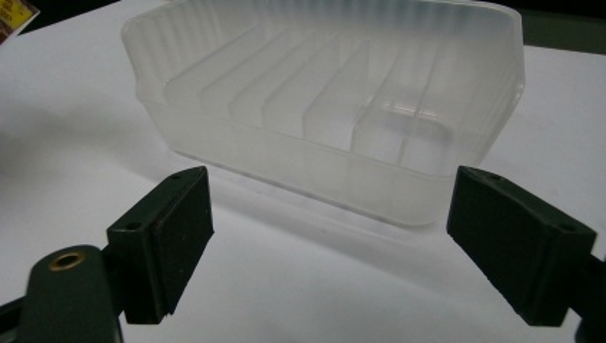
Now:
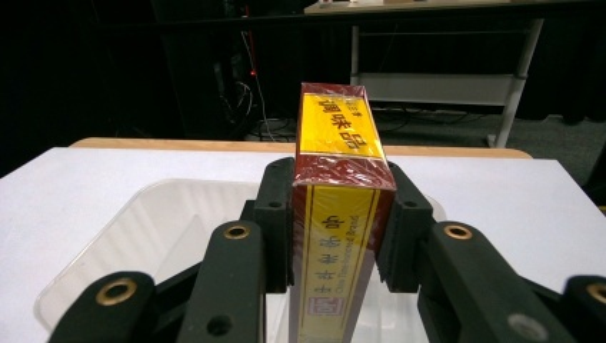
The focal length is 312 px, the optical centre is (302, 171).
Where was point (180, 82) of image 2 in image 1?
out of view
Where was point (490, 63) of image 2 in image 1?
out of view
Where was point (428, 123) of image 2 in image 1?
hidden
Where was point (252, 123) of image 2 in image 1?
hidden
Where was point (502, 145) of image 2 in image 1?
hidden
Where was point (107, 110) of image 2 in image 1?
out of view
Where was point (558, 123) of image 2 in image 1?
out of view
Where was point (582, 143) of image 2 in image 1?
out of view
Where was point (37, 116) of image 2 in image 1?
out of view
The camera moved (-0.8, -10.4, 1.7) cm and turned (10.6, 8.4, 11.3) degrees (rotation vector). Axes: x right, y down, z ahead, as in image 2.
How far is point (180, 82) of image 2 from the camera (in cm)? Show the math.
In image 1: out of view, so can't triangulate
Depth by eye ≈ 145.2 cm
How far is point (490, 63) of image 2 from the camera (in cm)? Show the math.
In image 1: out of view, so can't triangulate
Depth by eye ≈ 163.8 cm
